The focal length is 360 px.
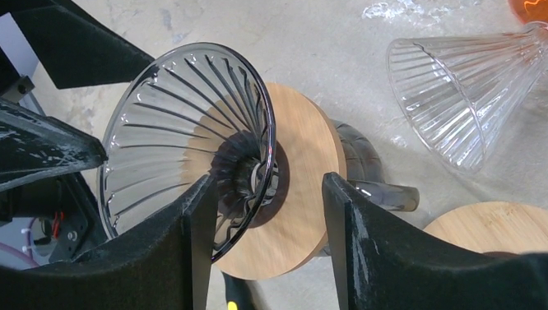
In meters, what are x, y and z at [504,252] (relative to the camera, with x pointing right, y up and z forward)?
(0.136, -0.057, 0.210)

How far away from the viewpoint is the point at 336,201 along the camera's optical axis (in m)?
0.121

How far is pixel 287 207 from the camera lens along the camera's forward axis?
0.199 m

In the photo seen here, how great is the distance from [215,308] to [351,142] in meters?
0.218

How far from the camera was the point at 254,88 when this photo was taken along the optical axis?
0.158 meters

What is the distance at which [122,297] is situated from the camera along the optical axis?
0.056 m

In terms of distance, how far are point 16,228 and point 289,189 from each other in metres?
0.604

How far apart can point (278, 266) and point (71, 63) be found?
17.5cm

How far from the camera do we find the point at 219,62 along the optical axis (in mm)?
175

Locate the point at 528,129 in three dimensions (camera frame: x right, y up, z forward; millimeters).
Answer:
(167, 17, 235)

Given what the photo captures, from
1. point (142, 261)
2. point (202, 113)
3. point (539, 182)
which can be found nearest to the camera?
point (142, 261)

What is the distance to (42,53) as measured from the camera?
0.216 m

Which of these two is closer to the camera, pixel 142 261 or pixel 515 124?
pixel 142 261

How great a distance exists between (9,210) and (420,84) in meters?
0.507

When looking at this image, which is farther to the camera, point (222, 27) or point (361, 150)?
point (222, 27)

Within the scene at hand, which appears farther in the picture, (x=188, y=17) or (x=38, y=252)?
(x=38, y=252)

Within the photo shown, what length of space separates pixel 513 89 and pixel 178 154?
205 mm

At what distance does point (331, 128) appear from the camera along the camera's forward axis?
0.194 meters

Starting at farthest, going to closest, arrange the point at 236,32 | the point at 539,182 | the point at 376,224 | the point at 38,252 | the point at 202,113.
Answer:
the point at 38,252, the point at 236,32, the point at 539,182, the point at 202,113, the point at 376,224

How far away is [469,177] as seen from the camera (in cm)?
25.0

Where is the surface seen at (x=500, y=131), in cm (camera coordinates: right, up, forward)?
(15.3, 1.6, 24.2)

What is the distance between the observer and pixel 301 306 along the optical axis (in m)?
0.302

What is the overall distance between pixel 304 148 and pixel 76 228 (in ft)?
1.362
